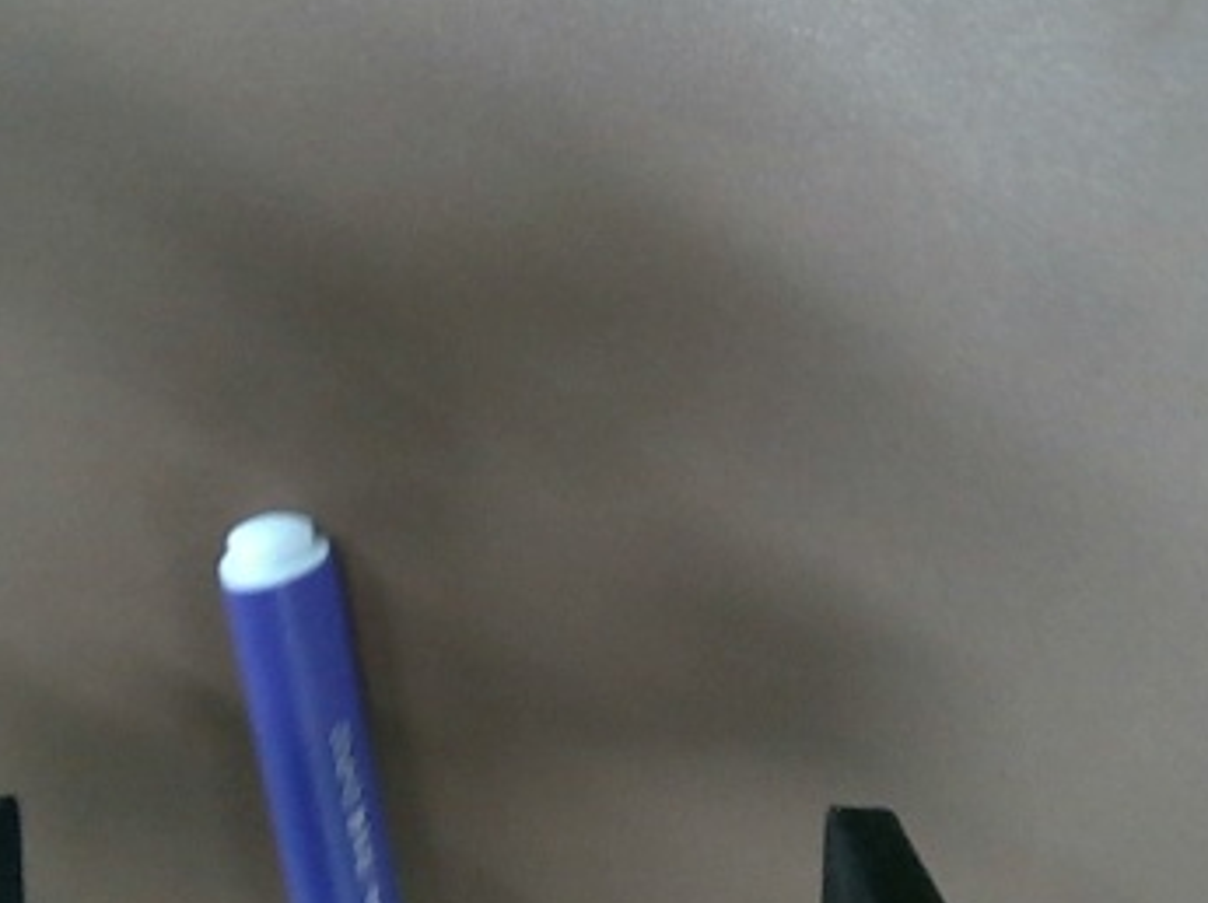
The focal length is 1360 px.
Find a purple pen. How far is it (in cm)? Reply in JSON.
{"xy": [278, 572], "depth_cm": 18.2}
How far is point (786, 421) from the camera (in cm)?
17.8
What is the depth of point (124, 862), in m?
0.203
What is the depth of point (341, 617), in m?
0.189
